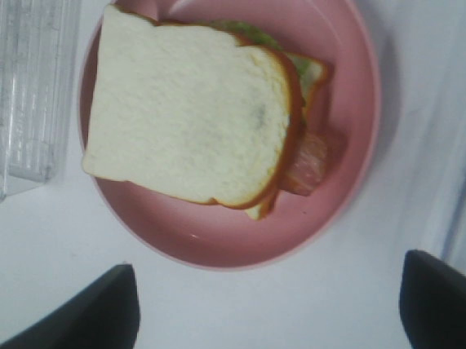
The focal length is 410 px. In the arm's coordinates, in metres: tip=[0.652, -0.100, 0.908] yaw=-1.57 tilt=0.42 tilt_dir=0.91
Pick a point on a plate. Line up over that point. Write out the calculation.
Plate: at (200, 236)
Spot straight below the gripper: (329, 210)
Offset right in the picture ≈ -0.094 m
Offset up in the picture ≈ -0.028 m
Picture right, in the arm's axes = (cos(yaw), sin(yaw)) = (cos(-1.57), sin(-1.57)) = (0.001, -1.000)
Picture up, in the arm's axes = (-sin(yaw), cos(yaw)) = (1.000, 0.001)
Move = offset right × picture right + offset up × picture up = -0.094 × (0.001, -1.000) + (-0.028) × (1.000, 0.001) = (-0.028, 0.094) m
Target = tip + move = (0.652, -0.100) + (-0.028, 0.094) = (0.624, -0.006) m
Distance to move = √((-0.028)² + 0.094²) = 0.098 m
Lined up already (within 0.02 m)? 0.098 ≥ 0.02, so no
